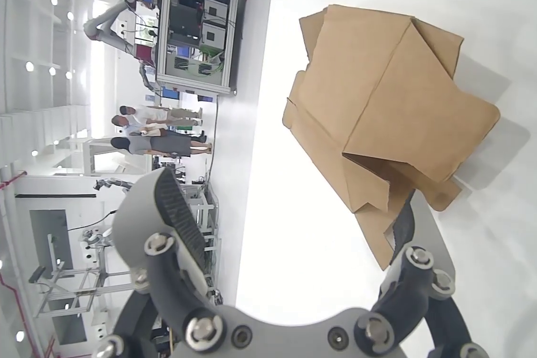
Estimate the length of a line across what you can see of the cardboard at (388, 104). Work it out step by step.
True size ~ 15.7 cm
Endpoints: (324, 10), (453, 199)
Size in pixels = sqrt((453 - 324)**2 + (199 - 10)**2) = 229 px
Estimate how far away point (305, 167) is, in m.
0.289
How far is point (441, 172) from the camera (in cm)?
11.3
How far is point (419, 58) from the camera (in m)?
0.112
